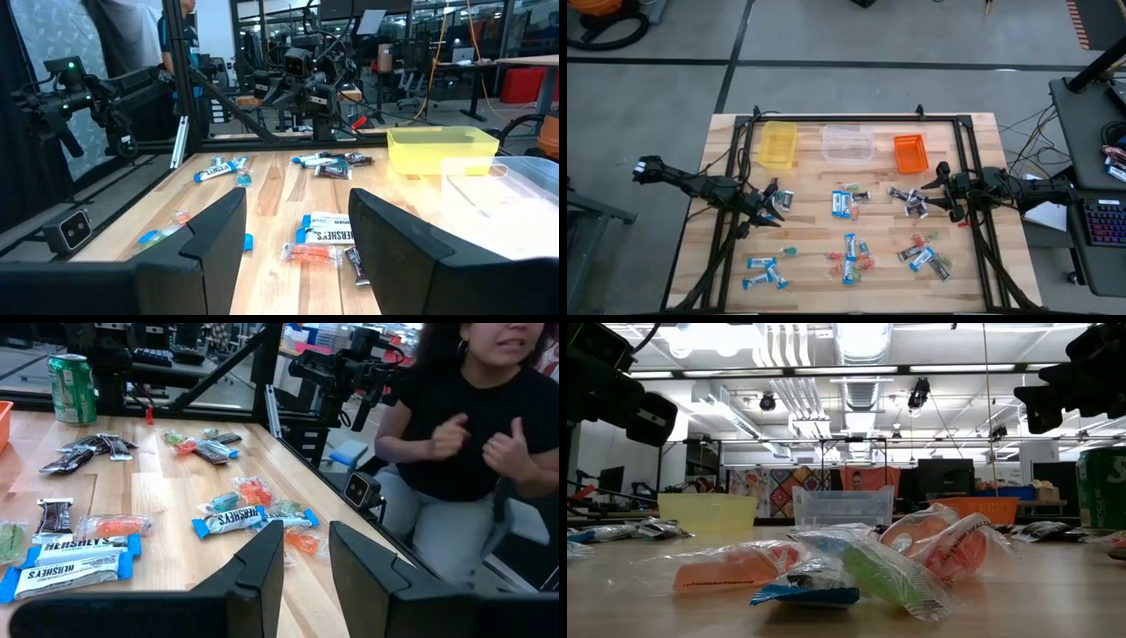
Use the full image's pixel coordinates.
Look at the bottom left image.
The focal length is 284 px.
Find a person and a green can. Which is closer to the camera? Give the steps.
Person: pixel (473, 436), depth: about 66.1 cm
Green can: pixel (72, 388), depth: about 50.1 cm
Compare the depths: 50.1 < 66.1
Closer to the camera: green can
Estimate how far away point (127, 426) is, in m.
0.585
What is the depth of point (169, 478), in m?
0.435
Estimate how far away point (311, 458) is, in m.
0.906
